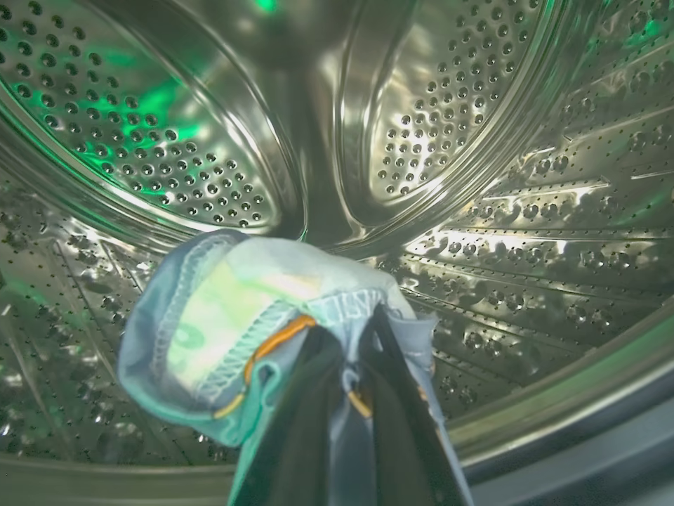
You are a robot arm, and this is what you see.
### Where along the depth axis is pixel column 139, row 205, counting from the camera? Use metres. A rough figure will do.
The depth is 0.36 metres.

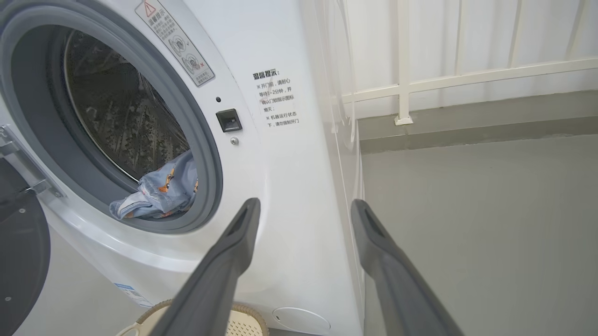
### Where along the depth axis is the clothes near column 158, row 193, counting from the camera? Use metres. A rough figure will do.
The depth is 0.36 metres.

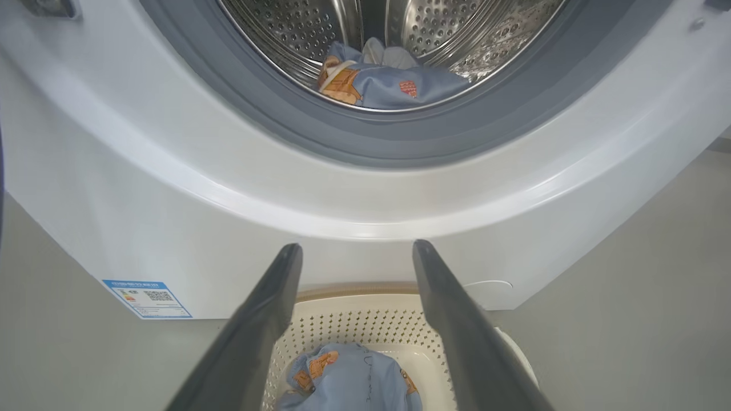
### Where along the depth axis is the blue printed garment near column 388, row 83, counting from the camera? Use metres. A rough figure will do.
The depth is 0.30 metres.

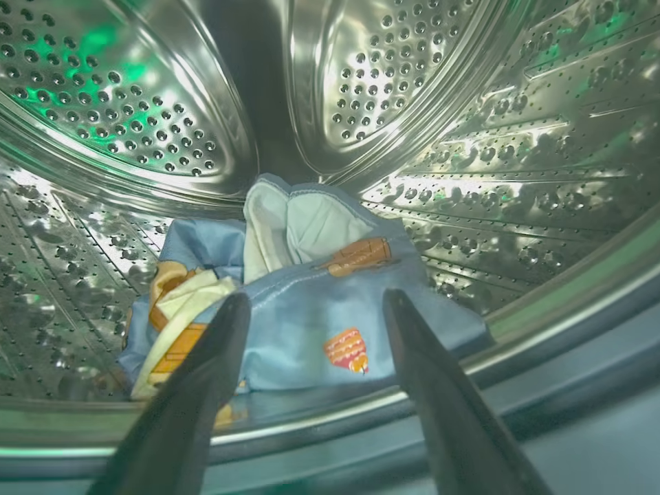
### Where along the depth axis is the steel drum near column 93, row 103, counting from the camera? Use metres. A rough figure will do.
The depth is 0.30 metres.

